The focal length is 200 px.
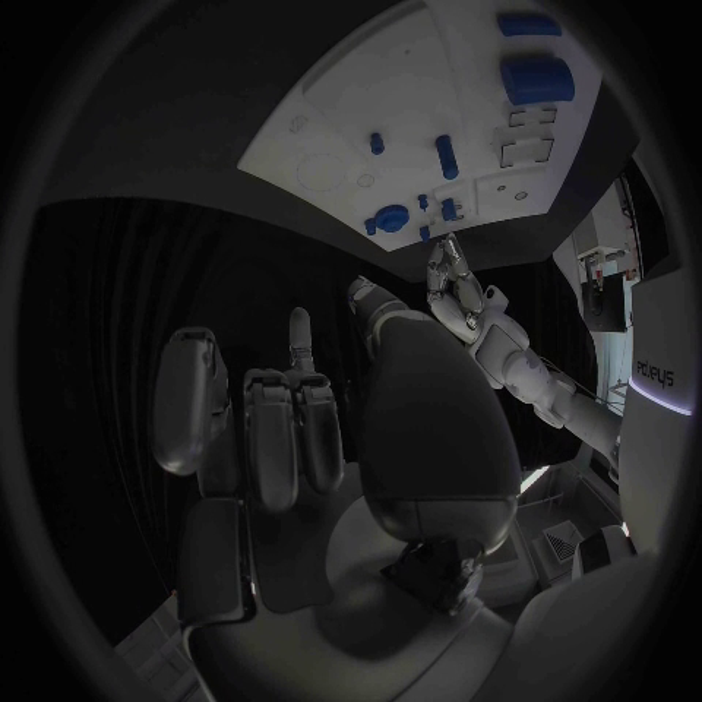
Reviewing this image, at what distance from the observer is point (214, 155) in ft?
0.47

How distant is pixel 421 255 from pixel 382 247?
0.14 m

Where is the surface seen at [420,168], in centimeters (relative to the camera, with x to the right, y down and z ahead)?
(8.9, -17.7, 19.1)

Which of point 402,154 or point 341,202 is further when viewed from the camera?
point 341,202

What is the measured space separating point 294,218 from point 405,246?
290 mm

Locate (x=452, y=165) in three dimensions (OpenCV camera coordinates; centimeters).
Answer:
(10.4, -14.5, 14.4)

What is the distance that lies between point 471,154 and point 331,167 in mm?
179

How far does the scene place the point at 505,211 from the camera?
26.5cm

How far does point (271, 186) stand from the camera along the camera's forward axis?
0.22 m

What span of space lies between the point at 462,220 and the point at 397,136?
25.2 cm

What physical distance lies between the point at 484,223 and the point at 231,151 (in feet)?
1.50

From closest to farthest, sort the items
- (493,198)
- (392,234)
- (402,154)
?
1. (402,154)
2. (493,198)
3. (392,234)

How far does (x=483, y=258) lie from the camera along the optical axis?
21.24 inches

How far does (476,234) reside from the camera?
390 mm

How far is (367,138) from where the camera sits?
15.0cm

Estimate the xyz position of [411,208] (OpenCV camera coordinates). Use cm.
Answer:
(11.3, -19.8, 29.9)

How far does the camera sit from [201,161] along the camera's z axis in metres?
0.14

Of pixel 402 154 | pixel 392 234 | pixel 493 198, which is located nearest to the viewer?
pixel 402 154

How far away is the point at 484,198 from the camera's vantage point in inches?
9.49

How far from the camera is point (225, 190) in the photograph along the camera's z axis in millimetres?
200

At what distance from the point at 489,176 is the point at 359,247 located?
0.32 m

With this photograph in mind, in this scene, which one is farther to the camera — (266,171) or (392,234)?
(392,234)
